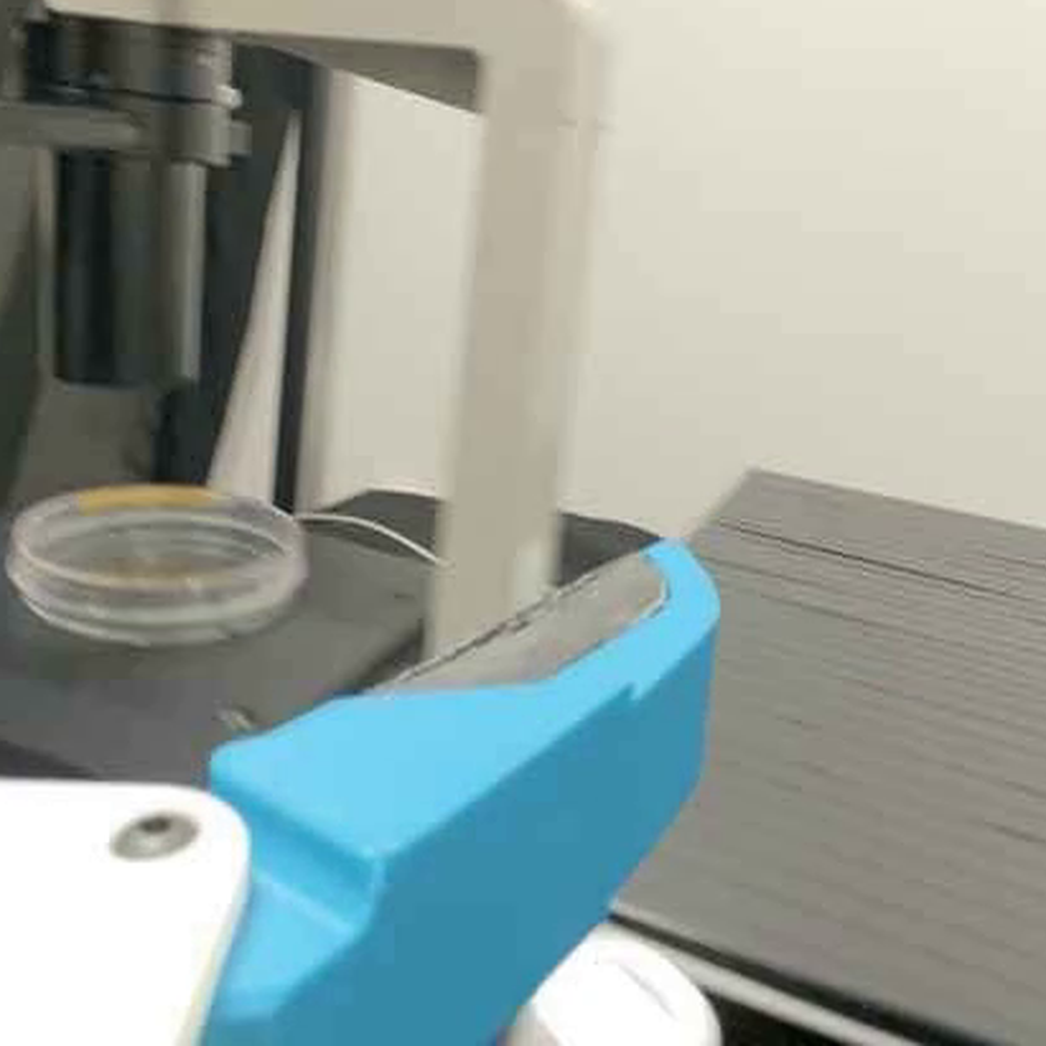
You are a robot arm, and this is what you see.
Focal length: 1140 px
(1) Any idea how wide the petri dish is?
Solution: About 8.7 cm.
